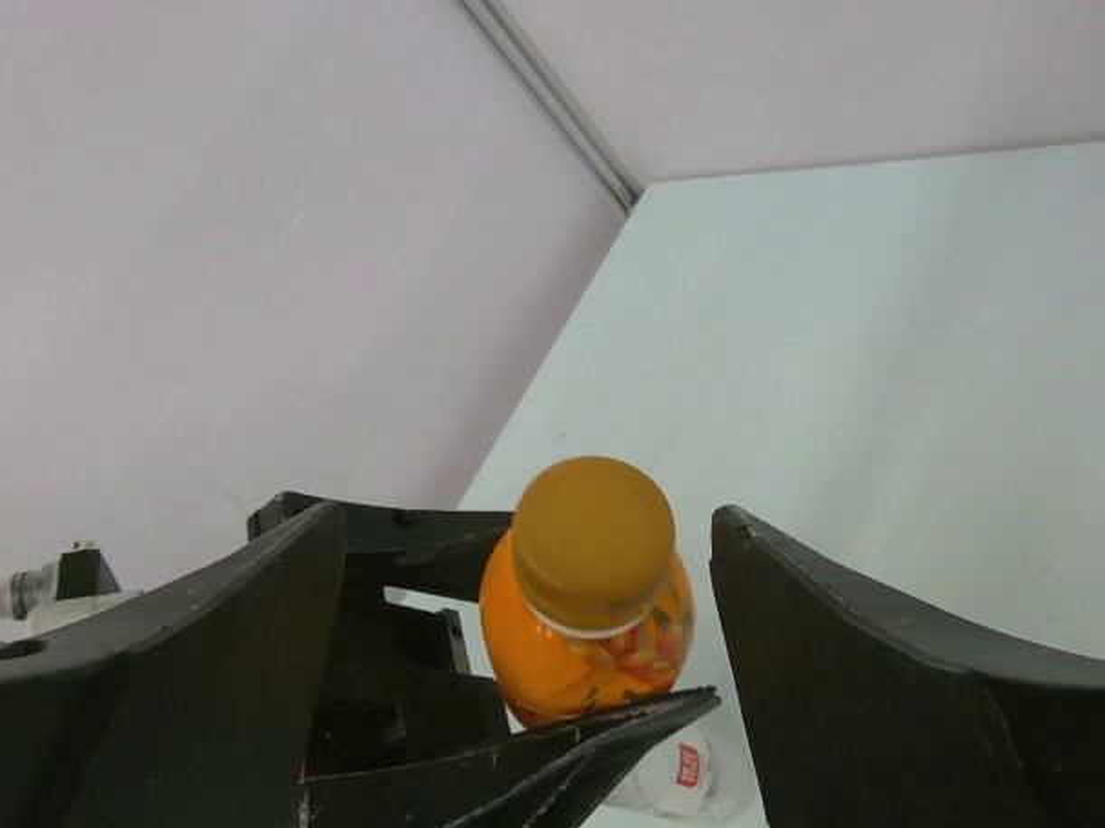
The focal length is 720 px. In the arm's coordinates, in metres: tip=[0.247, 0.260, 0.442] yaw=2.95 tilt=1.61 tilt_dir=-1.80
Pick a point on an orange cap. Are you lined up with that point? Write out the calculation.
Orange cap: pixel (594, 539)
Going straight down, the gripper lands at: (590, 568)
Error right in the picture ≈ 0.003 m
Error up in the picture ≈ 0.008 m
Picture right, in the arm's axes = (cos(yaw), sin(yaw)) = (cos(2.95), sin(2.95)) = (-0.982, 0.190)
Picture up, in the arm's axes = (-sin(yaw), cos(yaw)) = (-0.190, -0.982)
Move = error right × picture right + error up × picture up = 0.003 × (-0.982, 0.190) + 0.008 × (-0.190, -0.982) = (-0.004, -0.007) m
Target = tip + move = (0.247, 0.260) + (-0.004, -0.007) = (0.243, 0.253) m
Distance to move = √((-0.004)² + (-0.007)²) = 0.008 m
Lined up (within 0.02 m)? 0.008 < 0.02, so yes
